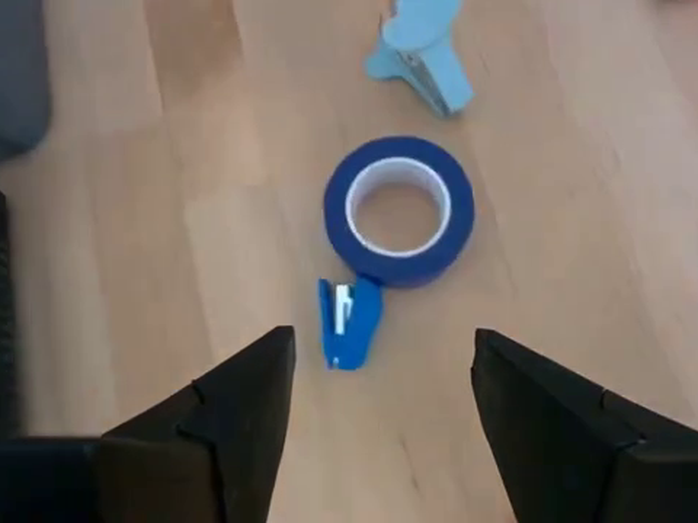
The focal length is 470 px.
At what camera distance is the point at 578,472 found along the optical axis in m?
0.067

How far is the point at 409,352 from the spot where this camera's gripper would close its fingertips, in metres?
0.099

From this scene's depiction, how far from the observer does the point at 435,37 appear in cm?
19.6

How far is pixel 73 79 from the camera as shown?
250 millimetres

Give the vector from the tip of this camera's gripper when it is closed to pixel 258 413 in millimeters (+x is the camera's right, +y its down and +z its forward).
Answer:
(-22, 4, -36)

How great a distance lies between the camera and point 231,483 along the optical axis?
0.210 ft

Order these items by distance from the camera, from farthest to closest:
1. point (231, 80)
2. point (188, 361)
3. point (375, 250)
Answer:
point (231, 80), point (188, 361), point (375, 250)

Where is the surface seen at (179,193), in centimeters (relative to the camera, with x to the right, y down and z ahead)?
(-8.4, -3.3, 23.1)

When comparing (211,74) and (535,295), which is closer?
(535,295)

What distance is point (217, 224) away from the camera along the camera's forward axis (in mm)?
226

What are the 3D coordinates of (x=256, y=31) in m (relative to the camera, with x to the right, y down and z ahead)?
(-0.048, -0.120, 0.244)

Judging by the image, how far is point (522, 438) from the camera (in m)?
0.082

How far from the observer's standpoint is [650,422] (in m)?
0.065

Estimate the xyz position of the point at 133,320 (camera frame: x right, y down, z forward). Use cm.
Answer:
(-10.3, 2.8, 22.1)

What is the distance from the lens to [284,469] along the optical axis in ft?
0.659

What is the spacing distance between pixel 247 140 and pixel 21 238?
128 mm

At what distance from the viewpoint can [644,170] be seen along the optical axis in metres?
0.209

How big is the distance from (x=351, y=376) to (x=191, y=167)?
129mm

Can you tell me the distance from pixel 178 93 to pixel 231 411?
0.719 feet

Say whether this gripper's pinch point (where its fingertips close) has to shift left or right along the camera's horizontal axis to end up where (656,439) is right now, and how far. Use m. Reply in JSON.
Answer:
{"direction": "right", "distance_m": 0.032}

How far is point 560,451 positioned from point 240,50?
9.34 inches

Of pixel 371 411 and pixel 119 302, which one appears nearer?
pixel 371 411

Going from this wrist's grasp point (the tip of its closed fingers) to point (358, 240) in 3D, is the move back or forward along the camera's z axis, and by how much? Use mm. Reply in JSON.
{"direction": "forward", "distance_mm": 83}

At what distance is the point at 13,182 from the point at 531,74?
0.267m

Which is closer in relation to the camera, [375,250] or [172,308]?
[375,250]

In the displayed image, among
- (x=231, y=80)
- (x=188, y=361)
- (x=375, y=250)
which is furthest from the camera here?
(x=231, y=80)

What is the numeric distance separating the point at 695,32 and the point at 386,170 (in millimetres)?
158
